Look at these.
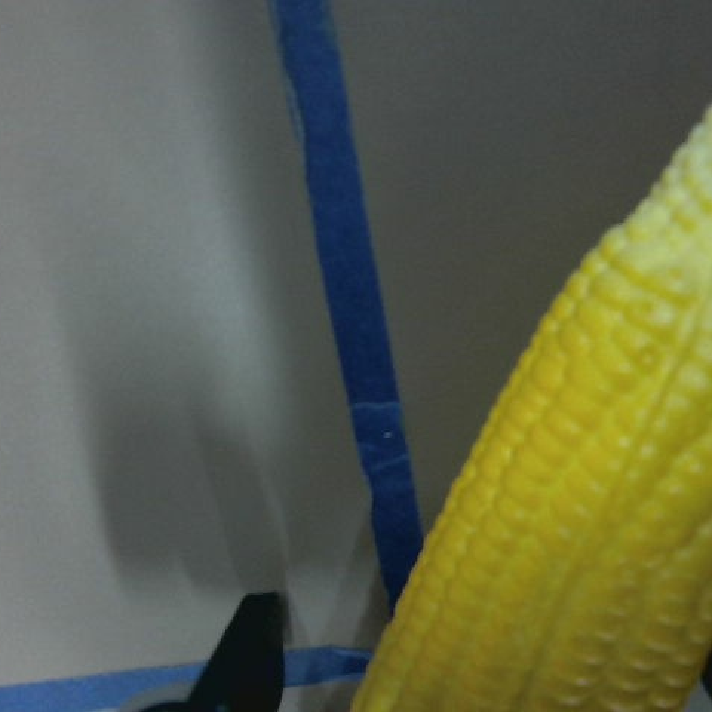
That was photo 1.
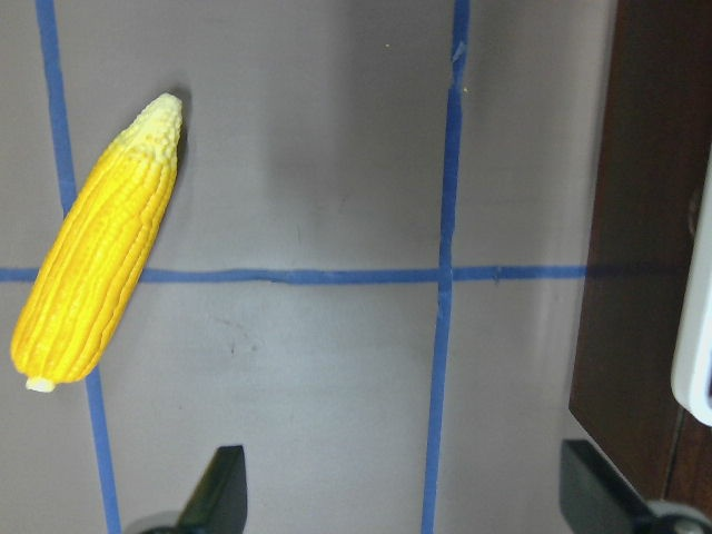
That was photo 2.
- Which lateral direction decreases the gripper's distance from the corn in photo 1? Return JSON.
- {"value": "right"}
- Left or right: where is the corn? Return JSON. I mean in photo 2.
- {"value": "left"}
